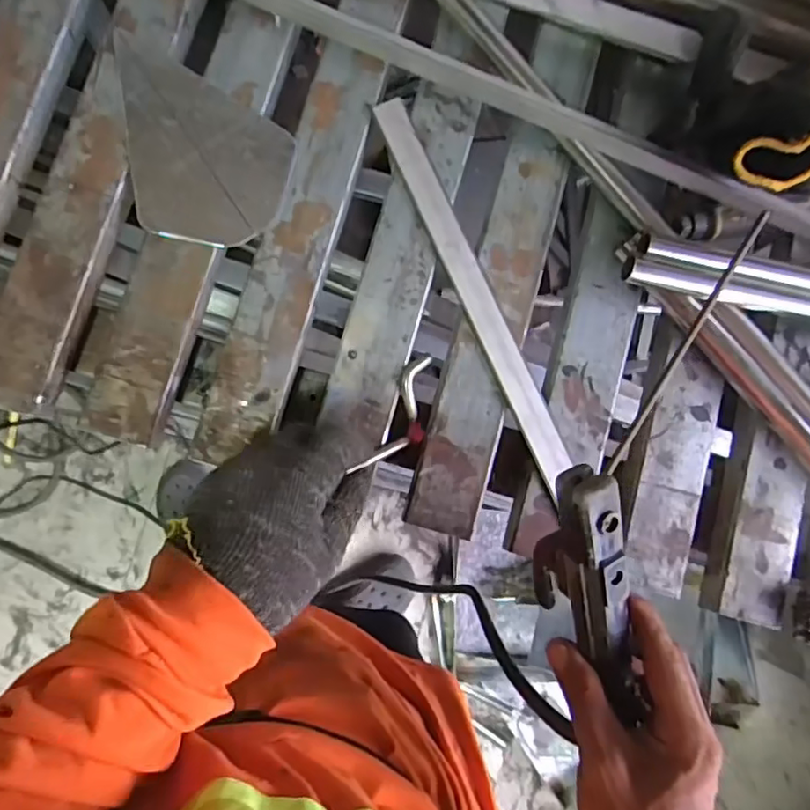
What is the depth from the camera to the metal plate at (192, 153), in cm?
42.7
